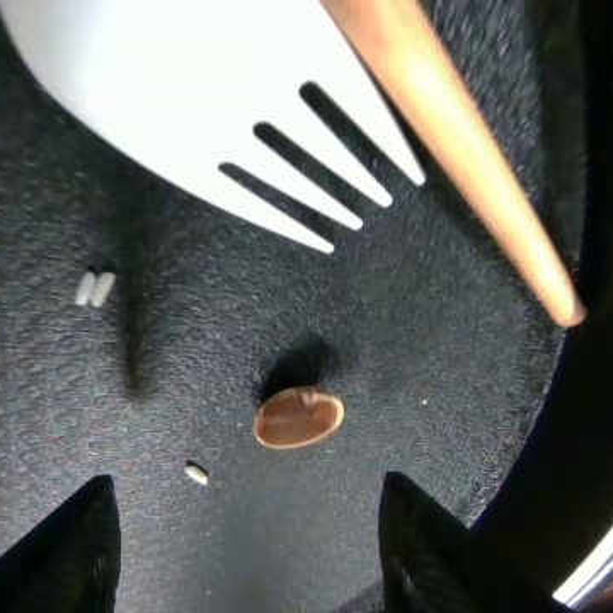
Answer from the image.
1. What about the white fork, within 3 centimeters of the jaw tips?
no
